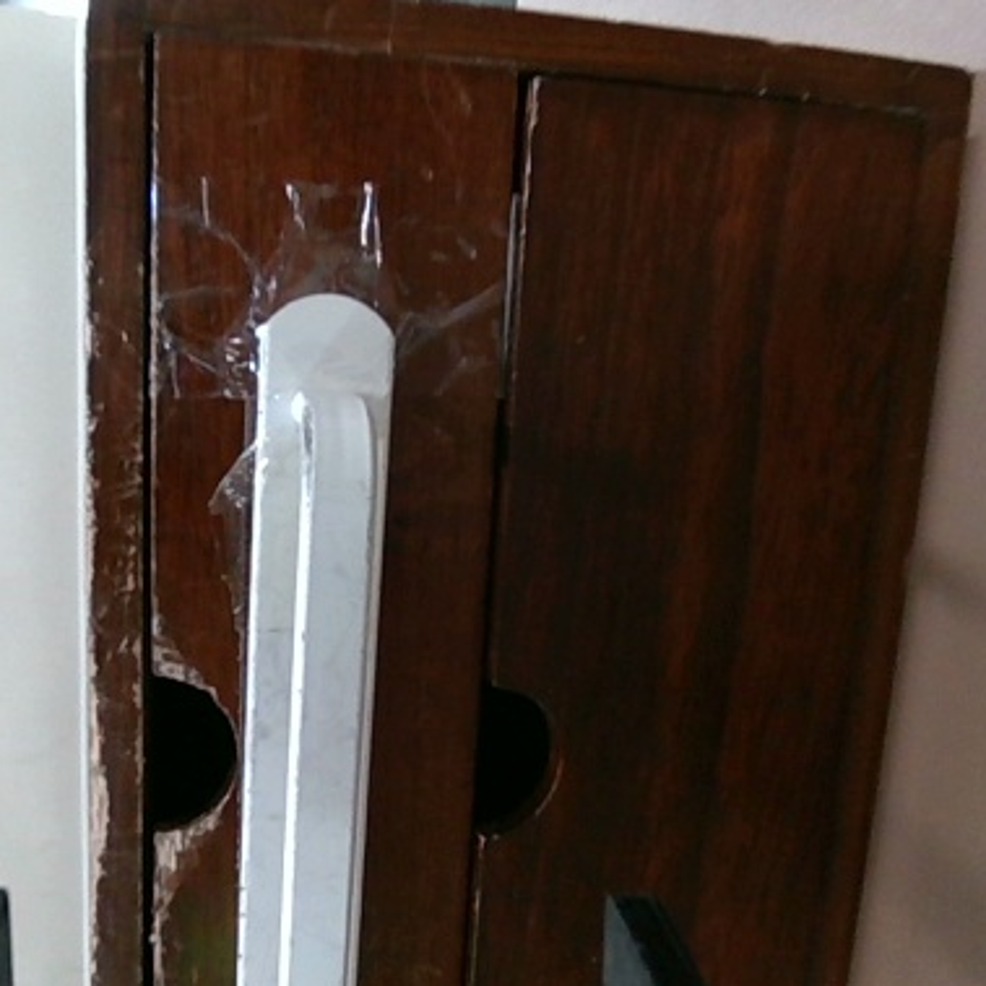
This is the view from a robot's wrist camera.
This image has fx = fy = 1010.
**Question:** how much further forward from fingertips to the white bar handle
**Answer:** 49 mm

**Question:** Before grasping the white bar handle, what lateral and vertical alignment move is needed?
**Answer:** 0 mm to the right / 4 mm up

